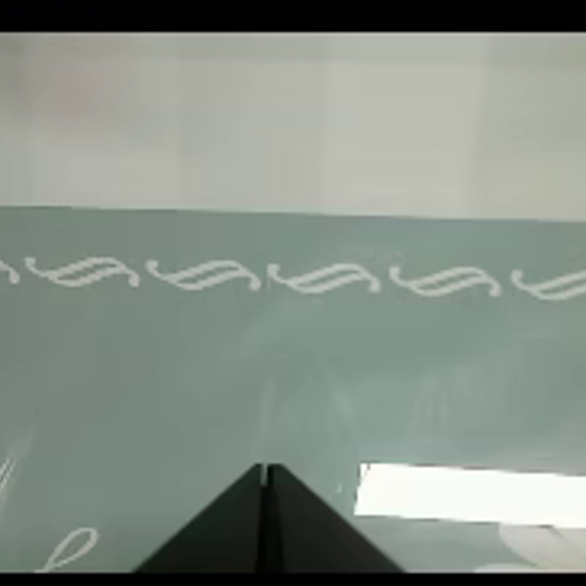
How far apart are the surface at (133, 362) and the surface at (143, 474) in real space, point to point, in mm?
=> 45 millimeters
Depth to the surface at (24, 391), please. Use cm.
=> 24.3 centimeters
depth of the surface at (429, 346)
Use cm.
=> 24.5 centimeters
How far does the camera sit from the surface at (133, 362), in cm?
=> 24.2 centimeters
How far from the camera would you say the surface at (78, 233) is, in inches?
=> 8.9 inches
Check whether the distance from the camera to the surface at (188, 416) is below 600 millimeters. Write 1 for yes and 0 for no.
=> 1
